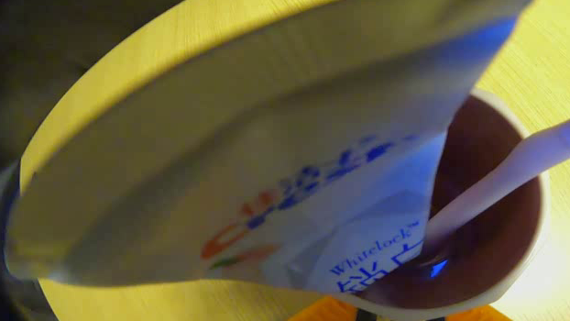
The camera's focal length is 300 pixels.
For this image, determine the depth of point (542, 169). A rough figure will do. Tell me briefly. The depth is 0.05 m.
What's the 3D distance point (562, 268) to point (198, 298)? A rough figure will do. Tell me briefly. Close to 0.29 m.
Distance of point (216, 293) from the lens? A rough figure will do. Tell me briefly. I'd say 0.22 m.
Measure point (259, 12) to point (542, 169), straight line. A rough figure will do. Tell me briefly. It comes to 0.34 m.
